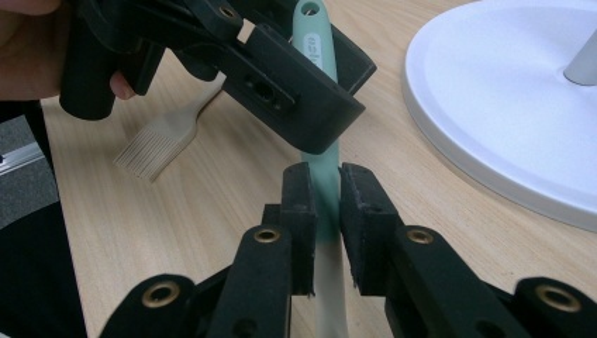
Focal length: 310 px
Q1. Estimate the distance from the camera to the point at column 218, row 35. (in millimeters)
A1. Its depth is about 85 mm.

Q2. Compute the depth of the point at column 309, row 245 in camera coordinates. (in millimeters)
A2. It's 72 mm away.

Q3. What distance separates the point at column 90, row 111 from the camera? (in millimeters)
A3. Its depth is about 168 mm.

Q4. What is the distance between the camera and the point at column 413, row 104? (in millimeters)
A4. Approximately 188 mm.

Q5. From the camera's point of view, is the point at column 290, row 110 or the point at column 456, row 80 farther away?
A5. Looks like the point at column 456, row 80.

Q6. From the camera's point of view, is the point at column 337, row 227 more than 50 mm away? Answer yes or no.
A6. yes

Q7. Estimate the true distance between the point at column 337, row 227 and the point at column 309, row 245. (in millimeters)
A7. Around 22 mm.

